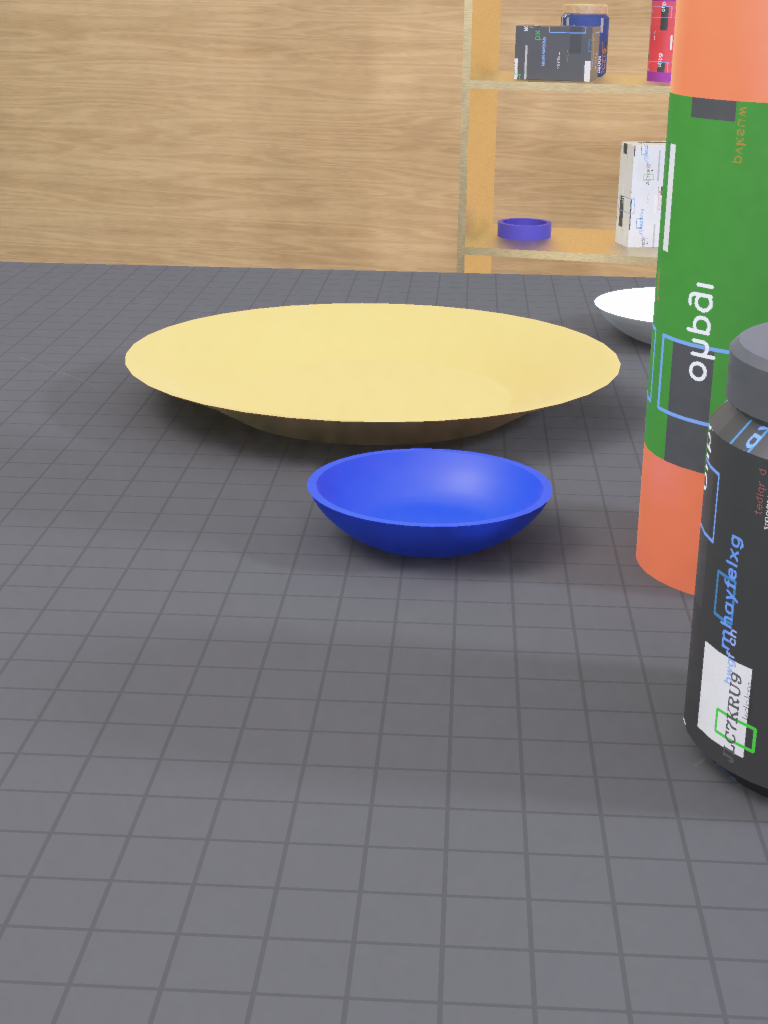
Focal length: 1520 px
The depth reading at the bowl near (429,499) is 0.546 meters.
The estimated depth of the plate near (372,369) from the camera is 0.727 meters.
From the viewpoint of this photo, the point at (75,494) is 0.561 meters away.
